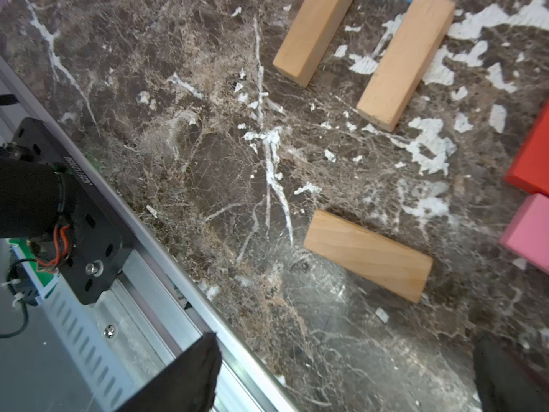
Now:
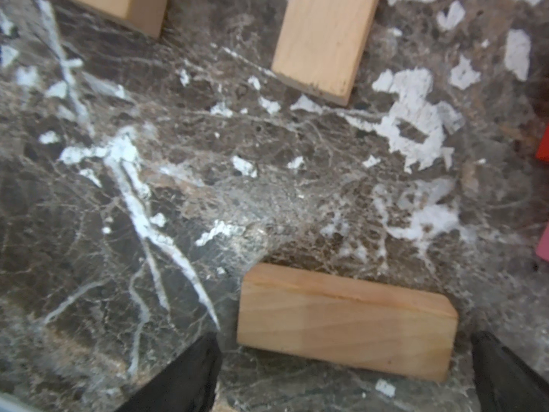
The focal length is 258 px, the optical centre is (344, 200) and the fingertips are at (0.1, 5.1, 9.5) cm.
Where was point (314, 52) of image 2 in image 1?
[379, 101]
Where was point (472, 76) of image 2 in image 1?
[468, 126]
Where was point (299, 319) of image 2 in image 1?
[340, 239]
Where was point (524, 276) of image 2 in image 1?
[489, 258]
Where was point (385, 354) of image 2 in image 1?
[384, 274]
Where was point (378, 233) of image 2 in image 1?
[396, 208]
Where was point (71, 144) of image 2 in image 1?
[250, 130]
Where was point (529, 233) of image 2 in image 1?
[496, 228]
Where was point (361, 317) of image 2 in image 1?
[375, 247]
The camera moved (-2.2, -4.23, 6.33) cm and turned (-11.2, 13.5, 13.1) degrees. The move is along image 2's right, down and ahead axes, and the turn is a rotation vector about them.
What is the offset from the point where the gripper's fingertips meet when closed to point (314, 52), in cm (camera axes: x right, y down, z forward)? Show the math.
Same point in image 1: (379, 101)
Lens distortion: small, but non-square pixels can throw off triangulation
Depth by eye ~ 7.9 cm
Right of the camera ~ -0.9 cm
Down from the camera ~ -4.2 cm
From the fingertips = (right, down, depth) - fingertips = (-0.9, -4.2, 7.9) - (0.1, 5.1, 9.5) = (-1.0, -9.3, -1.6) cm
Between the fingers? no
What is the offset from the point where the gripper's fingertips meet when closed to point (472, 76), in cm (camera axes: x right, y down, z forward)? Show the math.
Same point in image 1: (468, 126)
Lens distortion: small
With the camera's turn undone = (468, 126) rotated by (11.2, -13.5, -13.1) degrees = (382, 55)
Disparity in x = 382 - 472 = -90 px
Pixels from centre = 382 - 344 = 38 px
Depth = (focal length * move right - pixels from centre * move ahead) / disparity = (258 * (-2.2) - 38 * 6.33) / (-90) = (-567.6 - 240.54) / (-90) = -808.14 / (-90) = 9.0 cm
Right of the camera ~ 4.5 cm
Down from the camera ~ -4.0 cm
From the fingertips = (right, down, depth) - fingertips = (4.5, -4.0, 9.0) - (0.1, 5.1, 9.5) = (4.4, -9.1, -0.5) cm
Between the fingers? no
